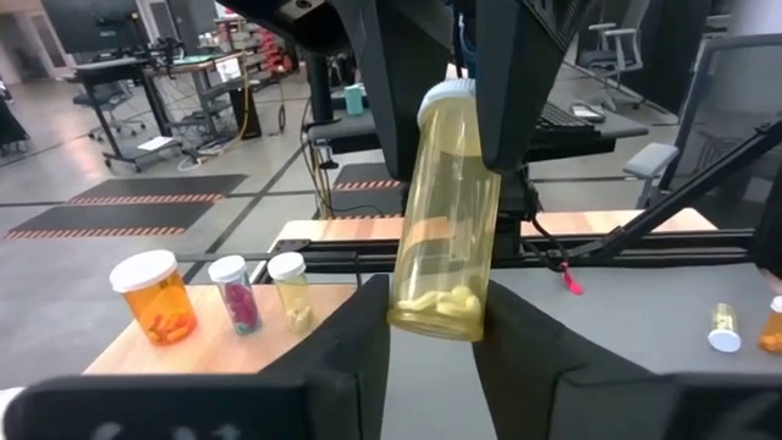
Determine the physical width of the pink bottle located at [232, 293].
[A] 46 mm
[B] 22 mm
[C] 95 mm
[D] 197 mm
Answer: [B] 22 mm
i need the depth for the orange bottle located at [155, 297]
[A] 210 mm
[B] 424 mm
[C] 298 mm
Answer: [C] 298 mm
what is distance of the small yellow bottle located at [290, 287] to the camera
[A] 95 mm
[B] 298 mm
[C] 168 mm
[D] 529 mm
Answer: [B] 298 mm
